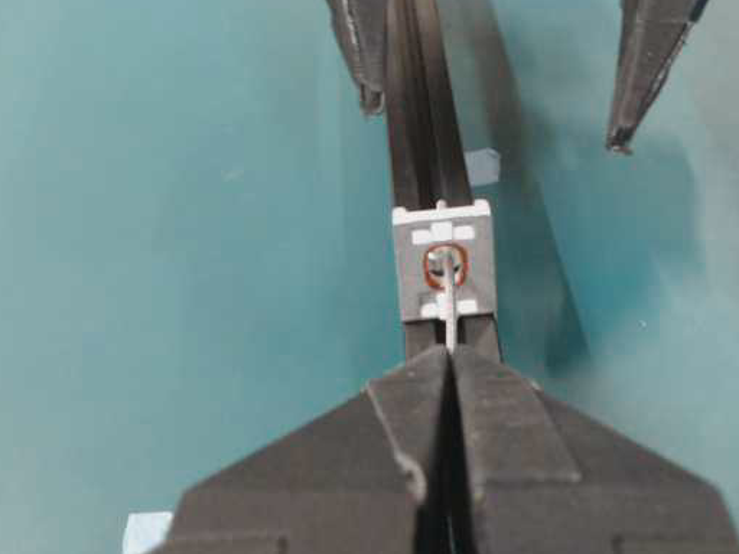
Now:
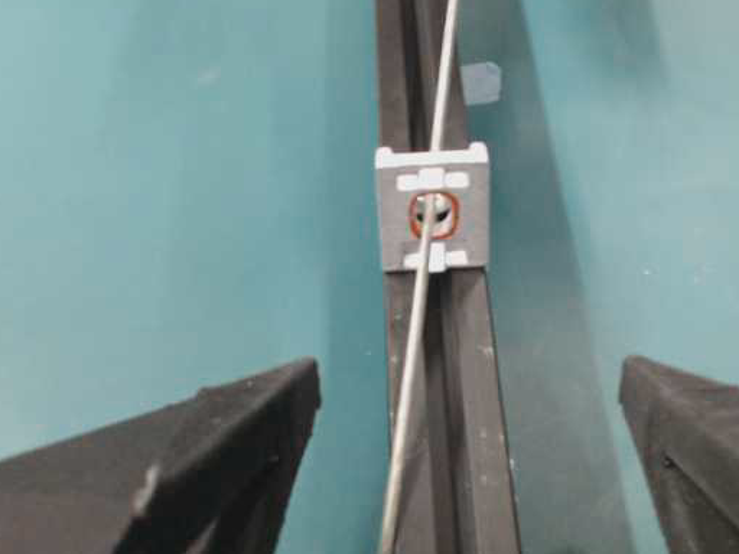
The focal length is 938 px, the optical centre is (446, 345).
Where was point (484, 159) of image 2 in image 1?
[487, 212]
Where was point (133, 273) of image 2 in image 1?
[173, 344]
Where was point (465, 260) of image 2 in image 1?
[476, 307]
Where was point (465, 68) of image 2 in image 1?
[468, 154]
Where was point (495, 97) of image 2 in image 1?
[495, 178]
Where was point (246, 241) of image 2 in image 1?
[274, 313]
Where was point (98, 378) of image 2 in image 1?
[145, 437]
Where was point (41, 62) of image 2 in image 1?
[84, 168]
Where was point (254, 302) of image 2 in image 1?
[284, 365]
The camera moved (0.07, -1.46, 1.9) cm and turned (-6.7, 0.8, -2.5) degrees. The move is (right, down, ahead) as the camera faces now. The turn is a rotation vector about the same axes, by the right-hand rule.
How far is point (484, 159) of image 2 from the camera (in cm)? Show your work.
Same point in image 1: (487, 212)
Lens distortion: small
Corrected for the turn = (487, 212) rotated by (6.7, -0.8, 2.5) degrees = (483, 100)
Disparity in y = 100 - 159 = -59 px
Pixels from centre = 100 - 345 = -245 px
Depth = (focal length * move down - pixels from centre * move ahead) / disparity = (938 * (-1.46) - (-245) * 1.9) / (-59) = (-1369.48 - (-465.5)) / (-59) = -903.98 / (-59) = 15.3 cm
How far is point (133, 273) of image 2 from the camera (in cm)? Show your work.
Same point in image 1: (173, 344)
Lens distortion: small
Corrected for the turn = (173, 344) rotated by (6.7, -0.8, 2.5) degrees = (159, 221)
Disparity in y = 221 - 273 = -52 px
Pixels from centre = 221 - 345 = -124 px
Depth = (focal length * move down - pixels from centre * move ahead) / disparity = (938 * (-1.46) - (-124) * 1.9) / (-52) = (-1369.48 - (-235.6)) / (-52) = -1133.88 / (-52) = 21.8 cm
